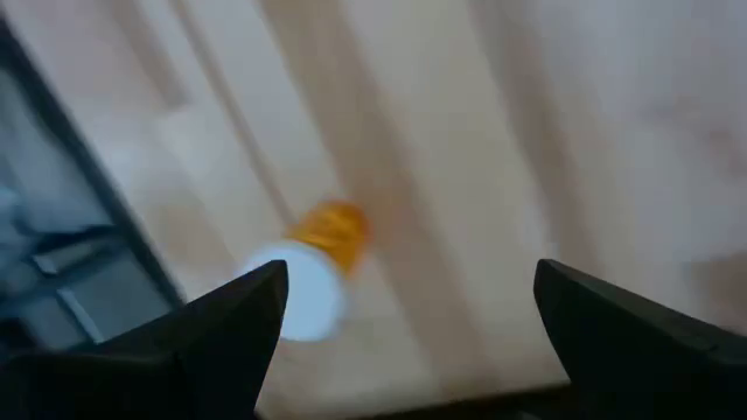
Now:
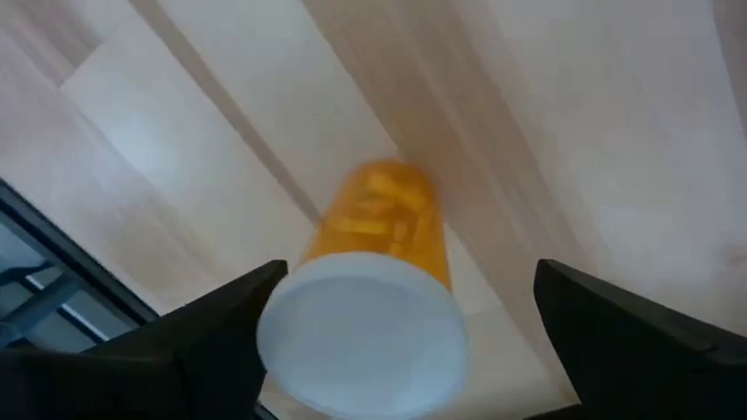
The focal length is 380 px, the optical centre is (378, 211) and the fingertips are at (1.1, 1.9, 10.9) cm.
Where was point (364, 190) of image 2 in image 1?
[322, 218]
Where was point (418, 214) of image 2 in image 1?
[350, 238]
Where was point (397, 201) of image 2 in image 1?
[339, 228]
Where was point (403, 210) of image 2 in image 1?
[341, 234]
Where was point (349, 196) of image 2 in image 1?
[313, 219]
